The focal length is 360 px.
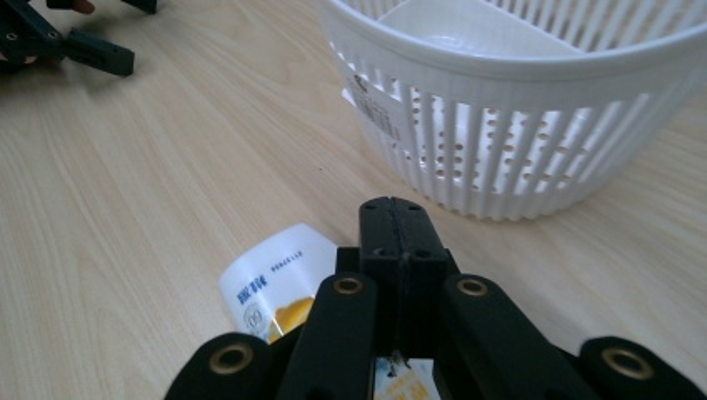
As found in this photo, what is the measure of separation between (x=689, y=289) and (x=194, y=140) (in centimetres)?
26.9

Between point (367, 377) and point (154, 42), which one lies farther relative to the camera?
point (154, 42)

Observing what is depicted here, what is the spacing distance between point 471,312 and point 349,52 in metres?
0.10

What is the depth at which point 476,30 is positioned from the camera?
220 mm

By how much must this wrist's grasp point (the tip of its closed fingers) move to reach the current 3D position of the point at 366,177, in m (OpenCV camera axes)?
(-0.002, -0.019, 0.088)

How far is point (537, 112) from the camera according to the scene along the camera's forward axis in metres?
0.10

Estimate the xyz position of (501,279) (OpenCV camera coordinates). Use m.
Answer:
(0.066, 0.035, 0.160)

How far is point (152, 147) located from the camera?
0.25 m

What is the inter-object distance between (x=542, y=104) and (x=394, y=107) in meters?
0.05

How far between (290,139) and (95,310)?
0.14 m

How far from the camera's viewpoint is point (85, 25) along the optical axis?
0.34m

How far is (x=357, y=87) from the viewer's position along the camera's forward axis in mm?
144

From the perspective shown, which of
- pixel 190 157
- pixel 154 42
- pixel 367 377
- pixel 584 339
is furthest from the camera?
pixel 154 42

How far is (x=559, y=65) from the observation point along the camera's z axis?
0.09 m

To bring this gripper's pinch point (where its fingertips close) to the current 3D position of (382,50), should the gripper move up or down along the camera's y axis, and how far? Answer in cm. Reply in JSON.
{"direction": "up", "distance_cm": 5.1}

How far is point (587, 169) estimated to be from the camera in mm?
133

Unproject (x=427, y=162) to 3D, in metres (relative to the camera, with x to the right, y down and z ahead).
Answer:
(0.030, -0.015, 0.147)

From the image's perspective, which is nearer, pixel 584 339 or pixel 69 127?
pixel 584 339

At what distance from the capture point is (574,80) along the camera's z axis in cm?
8.8

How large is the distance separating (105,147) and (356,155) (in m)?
0.18

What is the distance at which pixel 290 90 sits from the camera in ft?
0.80

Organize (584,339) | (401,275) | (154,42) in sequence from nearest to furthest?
1. (401,275)
2. (584,339)
3. (154,42)

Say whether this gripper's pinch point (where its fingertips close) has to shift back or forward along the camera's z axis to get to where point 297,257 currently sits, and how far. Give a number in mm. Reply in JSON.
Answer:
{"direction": "forward", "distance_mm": 36}

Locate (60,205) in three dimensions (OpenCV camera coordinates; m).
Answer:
(-0.192, 0.004, 0.237)

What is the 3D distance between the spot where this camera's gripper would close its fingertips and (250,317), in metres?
0.07

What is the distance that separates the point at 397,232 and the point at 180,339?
144mm

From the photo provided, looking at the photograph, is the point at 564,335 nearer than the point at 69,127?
Yes
